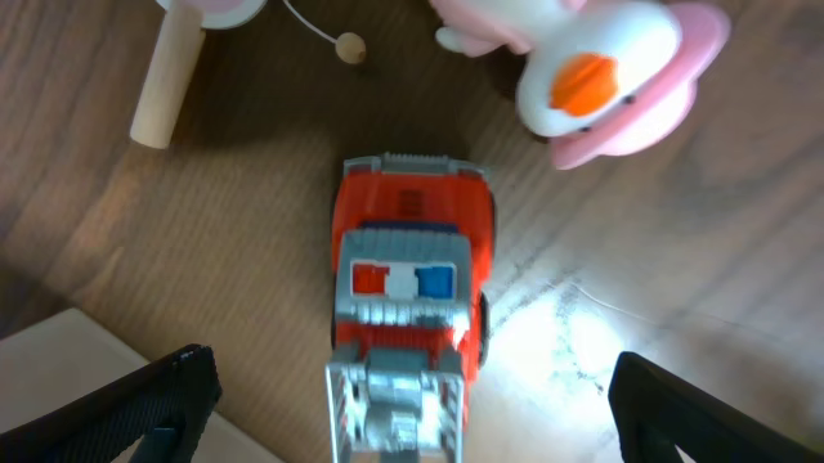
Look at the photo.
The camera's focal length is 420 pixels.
Would you say the end effector should go up or down, in its camera view, to point directly at the wooden stick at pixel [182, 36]? To line up on the wooden stick, the camera view shows the gripper should go up.
In order to align with the wooden stick, should the arm translate left or right? The side of the gripper that the wooden stick is on is the left.
Along the approach axis only, how far from the fingertips to the wooden stick? The remaining forward travel before the fingers are even with the wooden stick is 10.7 cm.
